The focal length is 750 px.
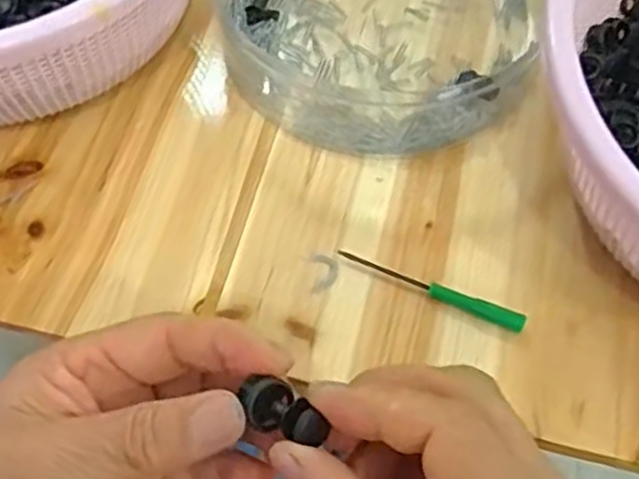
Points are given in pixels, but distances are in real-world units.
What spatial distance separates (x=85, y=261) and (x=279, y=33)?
0.588 feet

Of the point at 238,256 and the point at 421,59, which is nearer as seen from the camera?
the point at 238,256

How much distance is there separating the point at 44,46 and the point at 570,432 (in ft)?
0.973

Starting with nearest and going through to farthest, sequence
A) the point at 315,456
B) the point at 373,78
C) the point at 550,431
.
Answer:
the point at 315,456 < the point at 550,431 < the point at 373,78

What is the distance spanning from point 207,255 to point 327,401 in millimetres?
188

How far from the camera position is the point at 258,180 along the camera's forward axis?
16.34 inches

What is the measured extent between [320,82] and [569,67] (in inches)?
6.40

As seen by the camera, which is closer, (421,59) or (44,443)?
(44,443)

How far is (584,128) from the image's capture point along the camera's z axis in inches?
12.43

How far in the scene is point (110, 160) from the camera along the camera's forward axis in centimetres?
42.1

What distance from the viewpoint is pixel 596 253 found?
390mm

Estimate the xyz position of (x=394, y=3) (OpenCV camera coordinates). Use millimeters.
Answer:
(47, -149, 470)

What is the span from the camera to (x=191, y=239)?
1.304 feet

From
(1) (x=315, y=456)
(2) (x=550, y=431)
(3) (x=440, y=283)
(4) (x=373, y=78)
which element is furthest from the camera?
(4) (x=373, y=78)

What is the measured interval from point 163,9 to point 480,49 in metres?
0.189

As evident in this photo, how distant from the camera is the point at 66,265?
1.278ft

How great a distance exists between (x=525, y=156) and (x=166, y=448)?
0.278 meters

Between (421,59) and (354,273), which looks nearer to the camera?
(354,273)

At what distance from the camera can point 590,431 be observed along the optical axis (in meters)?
0.345

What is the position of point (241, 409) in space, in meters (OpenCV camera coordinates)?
(-0.024, 0.051, 0.225)

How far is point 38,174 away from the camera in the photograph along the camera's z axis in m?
0.417

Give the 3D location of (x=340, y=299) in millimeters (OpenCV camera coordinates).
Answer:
(11, 30, 379)

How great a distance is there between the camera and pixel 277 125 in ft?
1.418
